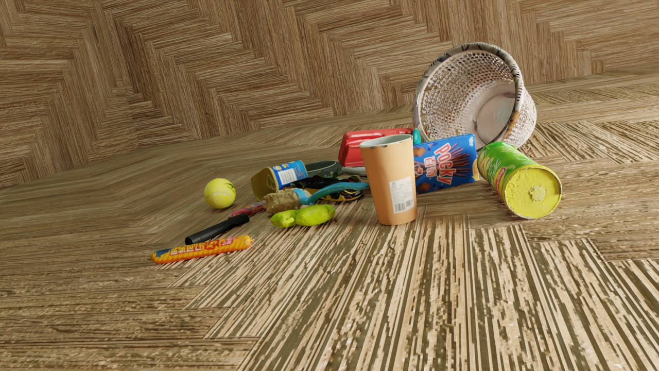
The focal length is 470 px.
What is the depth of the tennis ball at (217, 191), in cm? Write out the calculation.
Edges: (203, 193), (236, 193)
Actual size across the view: about 6.9 cm
Size in pixels = 236 - 203 = 33 px
Depth = focal length * actual size / size in pixels = 470 * 6.9 / 33 = 98.3 cm
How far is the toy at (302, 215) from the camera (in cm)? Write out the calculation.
Edges: (271, 223), (335, 211)
Actual size across the view: about 10.4 cm
Size in pixels = sqrt((335 - 271)^2 + (223 - 211)^2) = 65 px
Depth = focal length * actual size / size in pixels = 470 * 10.4 / 65 = 75.2 cm
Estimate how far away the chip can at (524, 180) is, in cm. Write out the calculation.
Edges: (477, 154), (558, 204)
Actual size across the view: about 14.1 cm
Size in pixels = sqrt((558 - 477)^2 + (204 - 154)^2) = 95 px
Depth = focal length * actual size / size in pixels = 470 * 14.1 / 95 = 69.8 cm
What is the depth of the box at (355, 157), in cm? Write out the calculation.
Edges: (340, 148), (421, 141)
Actual size across the view: about 16.4 cm
Size in pixels = sqrt((421 - 340)^2 + (148 - 141)^2) = 81 px
Depth = focal length * actual size / size in pixels = 470 * 16.4 / 81 = 95.2 cm
